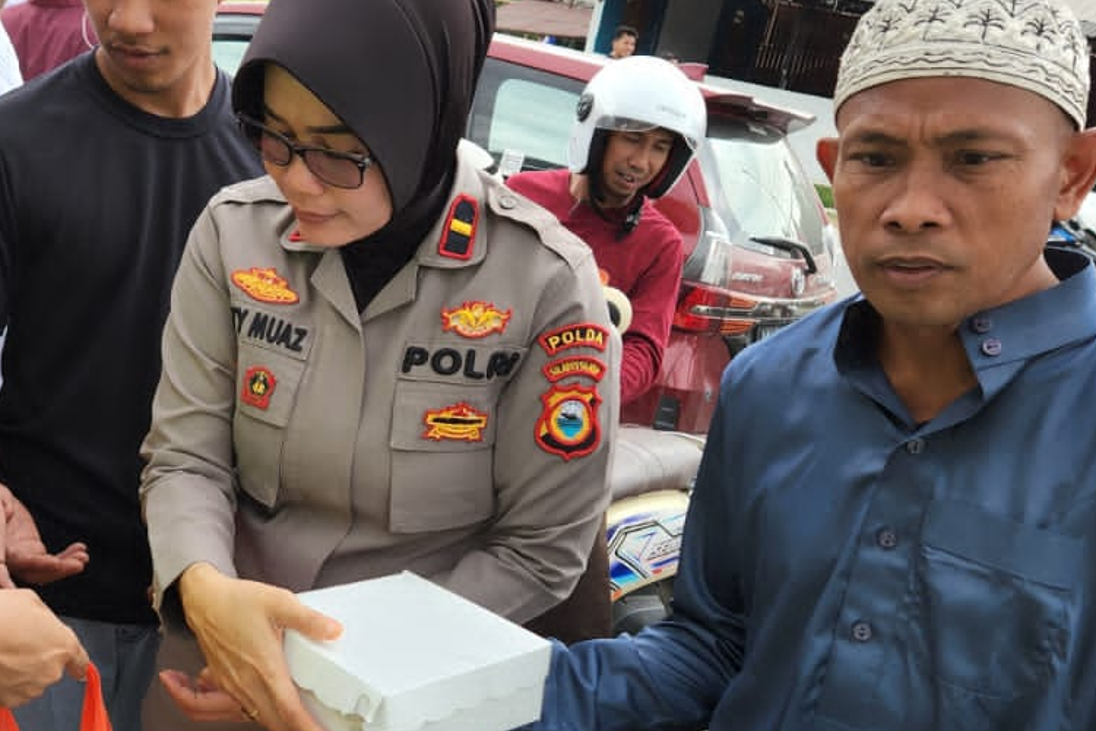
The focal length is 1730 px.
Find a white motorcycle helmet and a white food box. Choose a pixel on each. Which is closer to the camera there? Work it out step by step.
White motorcycle helmet: at (639, 113), depth ≈ 307.8 cm
White food box: at (415, 671), depth ≈ 136.5 cm
Comparison: 136.5 < 307.8
Closer to the camera: white food box
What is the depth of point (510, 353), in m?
1.616
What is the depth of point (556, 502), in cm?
163.8
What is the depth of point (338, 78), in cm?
151.6
